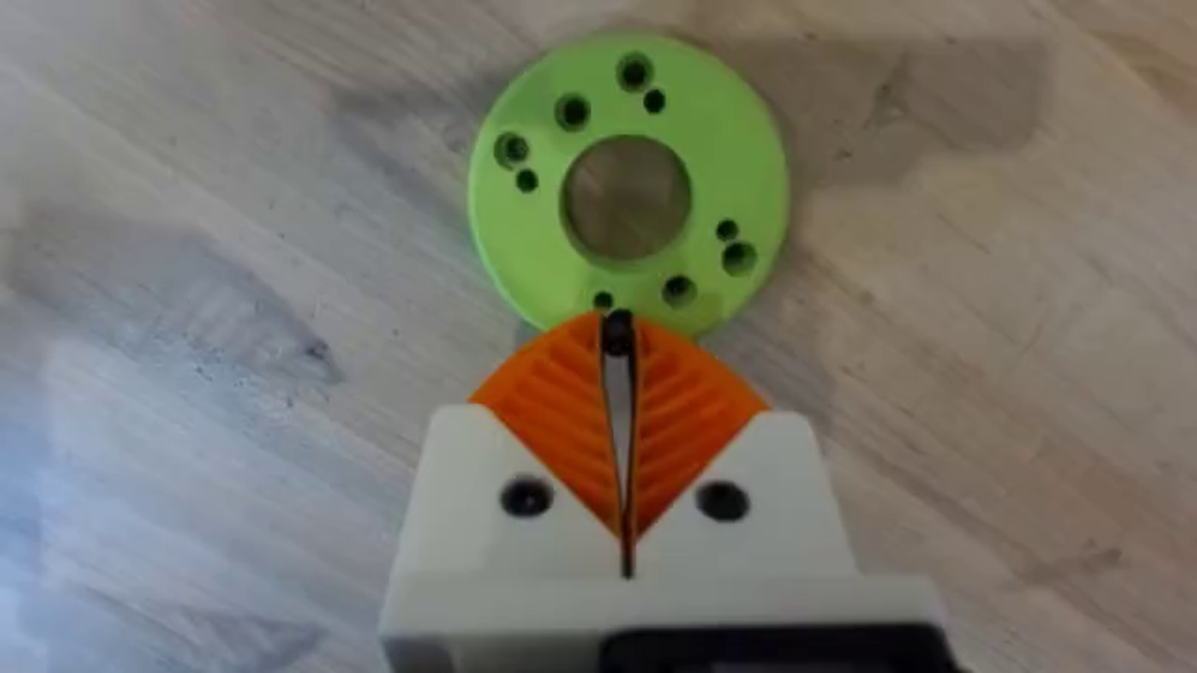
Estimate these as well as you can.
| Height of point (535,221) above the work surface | 3.8 centimetres. |
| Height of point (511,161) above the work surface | 3.7 centimetres. |
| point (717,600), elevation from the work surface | 13.1 centimetres. |
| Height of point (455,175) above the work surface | 0.0 centimetres. |
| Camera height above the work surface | 20.5 centimetres. |
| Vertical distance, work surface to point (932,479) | 0.0 centimetres. |
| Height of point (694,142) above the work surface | 1.8 centimetres. |
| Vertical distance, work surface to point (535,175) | 3.8 centimetres. |
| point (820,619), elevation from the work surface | 13.4 centimetres. |
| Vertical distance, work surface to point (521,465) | 9.5 centimetres. |
